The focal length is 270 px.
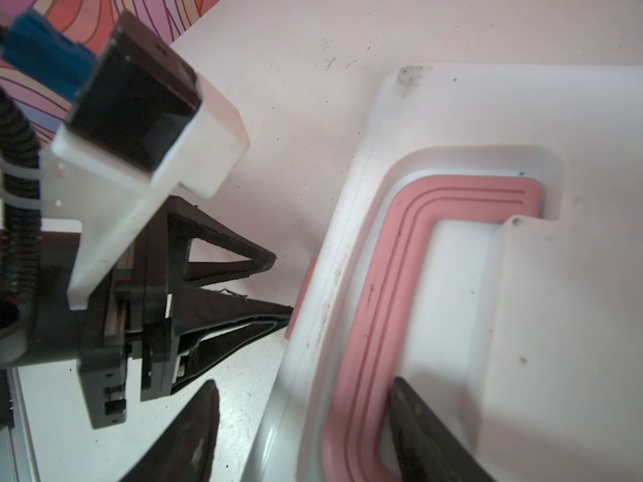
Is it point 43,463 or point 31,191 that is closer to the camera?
point 31,191

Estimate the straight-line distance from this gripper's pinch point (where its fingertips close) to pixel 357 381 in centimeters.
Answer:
2.2

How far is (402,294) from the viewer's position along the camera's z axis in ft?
0.347

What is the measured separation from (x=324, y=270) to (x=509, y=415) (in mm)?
71

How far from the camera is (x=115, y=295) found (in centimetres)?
10.5

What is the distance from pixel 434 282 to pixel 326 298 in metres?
0.042

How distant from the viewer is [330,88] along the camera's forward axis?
0.332 metres

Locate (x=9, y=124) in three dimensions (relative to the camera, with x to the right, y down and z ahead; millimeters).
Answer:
(-87, -30, 67)

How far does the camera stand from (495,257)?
0.103 metres

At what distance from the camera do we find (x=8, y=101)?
2.58 inches

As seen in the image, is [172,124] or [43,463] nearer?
[172,124]

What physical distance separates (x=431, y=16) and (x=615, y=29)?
6.81 inches

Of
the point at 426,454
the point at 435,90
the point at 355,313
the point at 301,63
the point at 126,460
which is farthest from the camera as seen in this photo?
the point at 301,63

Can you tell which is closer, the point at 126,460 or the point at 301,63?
the point at 126,460

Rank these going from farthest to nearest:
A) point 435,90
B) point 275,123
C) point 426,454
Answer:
point 275,123, point 435,90, point 426,454

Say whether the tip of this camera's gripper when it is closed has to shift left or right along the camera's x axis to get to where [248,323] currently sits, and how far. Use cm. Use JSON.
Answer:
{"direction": "left", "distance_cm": 2.9}

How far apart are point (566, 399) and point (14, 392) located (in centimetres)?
44.7

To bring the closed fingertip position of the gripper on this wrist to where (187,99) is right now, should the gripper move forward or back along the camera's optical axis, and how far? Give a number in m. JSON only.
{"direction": "back", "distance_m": 0.019}

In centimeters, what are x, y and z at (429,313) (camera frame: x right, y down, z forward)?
(4.0, 2.6, 10.5)

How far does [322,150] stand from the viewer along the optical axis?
298 millimetres

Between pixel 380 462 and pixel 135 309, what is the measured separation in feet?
0.362

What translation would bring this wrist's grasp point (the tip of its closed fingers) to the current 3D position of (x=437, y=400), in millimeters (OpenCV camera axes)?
(48, 1, 2)

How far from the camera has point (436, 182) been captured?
11.7cm

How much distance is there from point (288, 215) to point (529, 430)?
227 mm

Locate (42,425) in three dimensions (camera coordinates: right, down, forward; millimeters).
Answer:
(-272, 168, 240)

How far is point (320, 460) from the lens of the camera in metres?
0.093

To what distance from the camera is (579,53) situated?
0.282m
